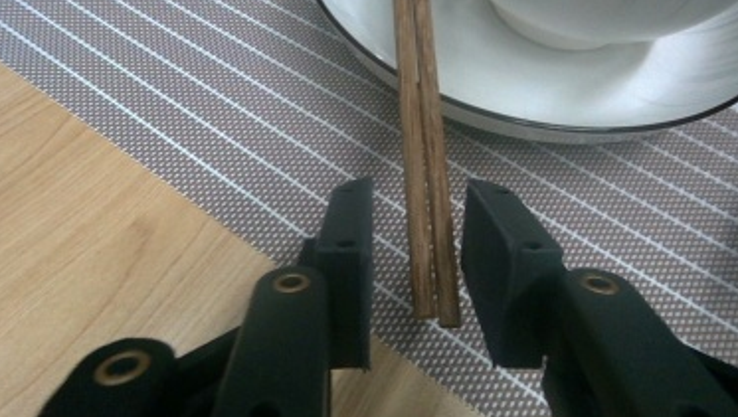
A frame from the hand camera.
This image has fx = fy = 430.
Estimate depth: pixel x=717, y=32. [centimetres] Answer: Close to 15.9 cm.
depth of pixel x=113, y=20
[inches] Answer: It's roughly 7.1 in from the lens.
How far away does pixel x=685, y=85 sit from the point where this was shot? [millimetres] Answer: The camera is 149 mm from pixel x=685, y=85.
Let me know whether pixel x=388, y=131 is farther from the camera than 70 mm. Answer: yes
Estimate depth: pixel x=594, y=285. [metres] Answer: 0.070 m.
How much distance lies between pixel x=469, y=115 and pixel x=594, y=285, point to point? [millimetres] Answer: Best guess: 66 mm.
